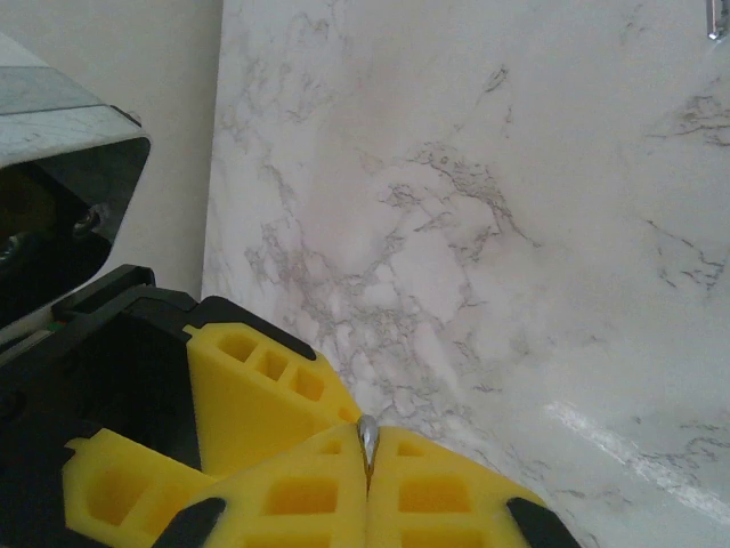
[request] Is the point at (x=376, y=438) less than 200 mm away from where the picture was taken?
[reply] yes
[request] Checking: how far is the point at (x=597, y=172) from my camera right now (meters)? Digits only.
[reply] 0.164
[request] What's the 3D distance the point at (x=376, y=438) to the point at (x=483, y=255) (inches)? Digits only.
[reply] 5.6
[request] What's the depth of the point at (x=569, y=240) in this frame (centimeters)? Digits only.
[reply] 17.3
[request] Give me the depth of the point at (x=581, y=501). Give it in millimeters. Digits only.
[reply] 170
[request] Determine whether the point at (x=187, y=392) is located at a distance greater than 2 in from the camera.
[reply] yes
